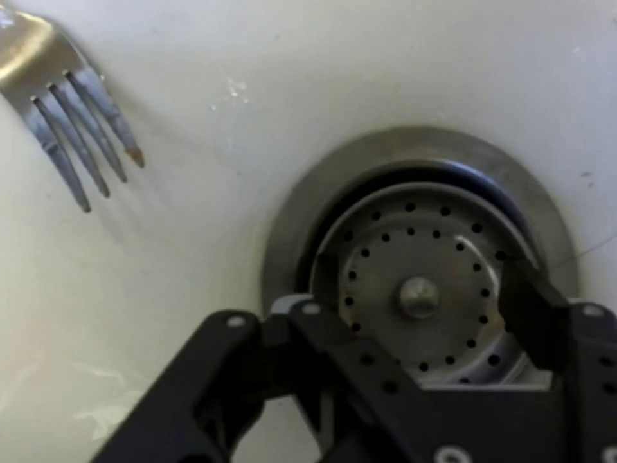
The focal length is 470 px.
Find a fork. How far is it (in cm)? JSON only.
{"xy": [44, 78], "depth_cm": 14.8}
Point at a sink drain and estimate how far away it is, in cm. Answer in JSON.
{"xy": [419, 206], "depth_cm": 16.6}
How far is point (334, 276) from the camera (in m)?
0.144
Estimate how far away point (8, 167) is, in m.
0.148
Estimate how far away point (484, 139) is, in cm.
16.4
